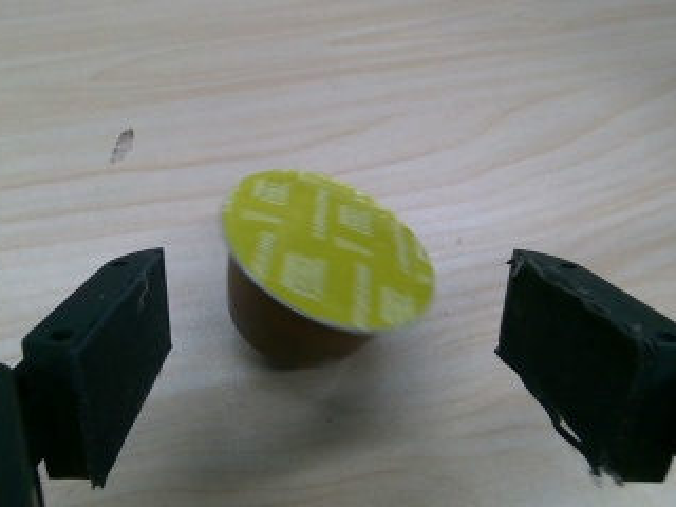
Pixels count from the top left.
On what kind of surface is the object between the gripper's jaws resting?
It is resting on a light surface with a wood-grain pattern.
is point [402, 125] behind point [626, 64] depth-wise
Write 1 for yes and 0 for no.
0
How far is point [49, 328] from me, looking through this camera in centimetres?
6.4
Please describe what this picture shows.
The picture shows a small brown capsule with a yellow-green printed lid on a light wood-grain surface, between the two open black jaws of a gripper.
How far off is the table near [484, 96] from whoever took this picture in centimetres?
19.5
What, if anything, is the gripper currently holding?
The gripper is not holding anything.
